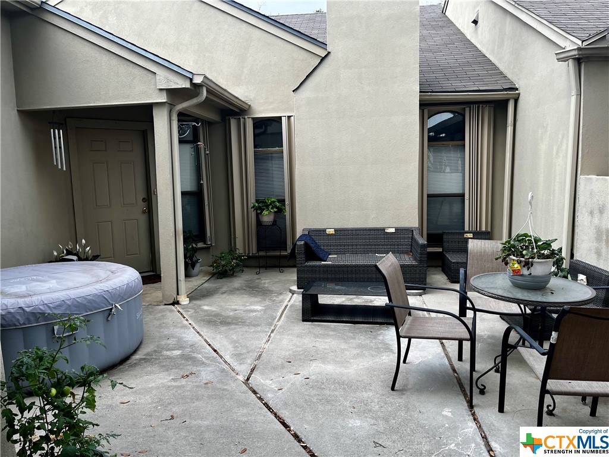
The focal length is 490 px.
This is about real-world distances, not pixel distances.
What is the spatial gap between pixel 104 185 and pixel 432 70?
5.70m

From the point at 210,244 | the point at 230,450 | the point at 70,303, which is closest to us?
the point at 230,450

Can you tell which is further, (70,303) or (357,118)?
(357,118)

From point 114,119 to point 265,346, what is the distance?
469cm

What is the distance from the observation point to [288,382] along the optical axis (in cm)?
393

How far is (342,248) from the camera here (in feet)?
24.0

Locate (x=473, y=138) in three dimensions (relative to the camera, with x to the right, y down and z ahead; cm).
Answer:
(272, -146, 792)

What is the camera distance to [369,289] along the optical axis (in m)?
5.38

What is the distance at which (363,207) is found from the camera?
748cm

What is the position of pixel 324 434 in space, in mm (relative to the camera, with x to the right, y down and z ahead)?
(128, 1327, 3154)

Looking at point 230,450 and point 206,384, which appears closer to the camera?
point 230,450

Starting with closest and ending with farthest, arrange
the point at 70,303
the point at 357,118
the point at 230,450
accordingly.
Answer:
the point at 230,450 → the point at 70,303 → the point at 357,118

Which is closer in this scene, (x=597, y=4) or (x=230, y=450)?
(x=230, y=450)

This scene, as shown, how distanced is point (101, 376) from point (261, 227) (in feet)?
20.1

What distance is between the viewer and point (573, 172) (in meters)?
5.62

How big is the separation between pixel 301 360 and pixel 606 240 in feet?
10.7

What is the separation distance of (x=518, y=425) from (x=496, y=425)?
0.13 metres

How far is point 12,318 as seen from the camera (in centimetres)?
374

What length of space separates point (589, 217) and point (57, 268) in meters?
5.59

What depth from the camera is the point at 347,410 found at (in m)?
3.46

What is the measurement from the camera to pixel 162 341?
16.4 ft

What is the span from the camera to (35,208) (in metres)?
6.27

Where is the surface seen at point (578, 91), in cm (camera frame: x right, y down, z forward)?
(307, -153, 550)
